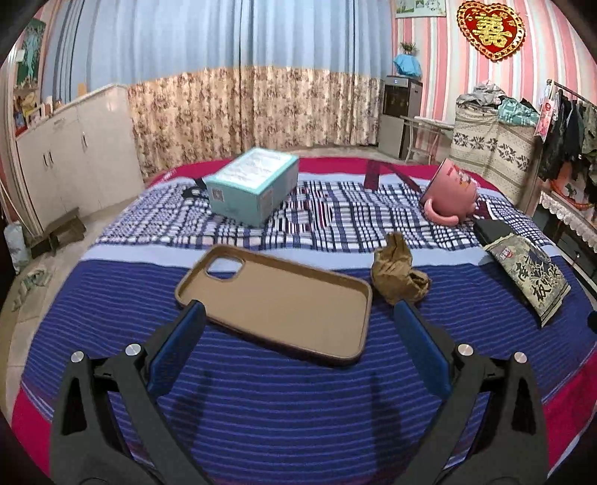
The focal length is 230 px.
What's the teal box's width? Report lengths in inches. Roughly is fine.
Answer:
5
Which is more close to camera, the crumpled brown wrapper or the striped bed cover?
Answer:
striped bed cover
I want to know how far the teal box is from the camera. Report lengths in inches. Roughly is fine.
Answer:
9
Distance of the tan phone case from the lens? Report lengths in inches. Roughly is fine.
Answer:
7
